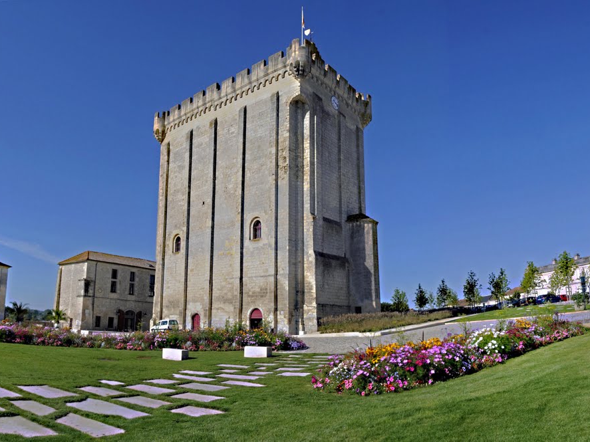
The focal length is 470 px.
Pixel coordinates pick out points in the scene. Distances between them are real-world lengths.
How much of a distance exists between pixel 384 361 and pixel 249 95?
27.7 m

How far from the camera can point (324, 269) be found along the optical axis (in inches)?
1153

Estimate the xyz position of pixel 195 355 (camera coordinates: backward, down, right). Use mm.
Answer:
(-16623, 4771, -3524)

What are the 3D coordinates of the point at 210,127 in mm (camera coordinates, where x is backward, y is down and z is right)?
(-35733, -7114, -6452)

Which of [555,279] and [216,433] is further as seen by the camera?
[555,279]

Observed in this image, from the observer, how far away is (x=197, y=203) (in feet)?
116

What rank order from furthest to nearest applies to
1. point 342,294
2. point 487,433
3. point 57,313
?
point 57,313
point 342,294
point 487,433

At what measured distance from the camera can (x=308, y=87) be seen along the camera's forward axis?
30.9m

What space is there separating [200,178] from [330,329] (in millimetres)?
16160

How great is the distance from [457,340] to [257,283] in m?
20.4

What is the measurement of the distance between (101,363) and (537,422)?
448 inches

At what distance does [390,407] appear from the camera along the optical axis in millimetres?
6601

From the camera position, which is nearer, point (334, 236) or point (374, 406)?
point (374, 406)

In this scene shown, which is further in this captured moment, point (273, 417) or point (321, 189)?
point (321, 189)

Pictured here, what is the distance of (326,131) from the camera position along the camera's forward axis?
3263cm

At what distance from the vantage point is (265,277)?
96.3 feet

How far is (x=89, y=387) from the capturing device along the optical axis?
9.04 metres

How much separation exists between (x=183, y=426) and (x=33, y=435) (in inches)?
72.0

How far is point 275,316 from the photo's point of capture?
2823 centimetres

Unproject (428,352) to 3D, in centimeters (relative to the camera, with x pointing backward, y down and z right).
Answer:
(-873, 241, 244)

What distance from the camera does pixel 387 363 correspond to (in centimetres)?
856

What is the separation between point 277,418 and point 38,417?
3.27 meters

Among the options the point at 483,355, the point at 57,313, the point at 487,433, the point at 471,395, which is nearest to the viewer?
the point at 487,433
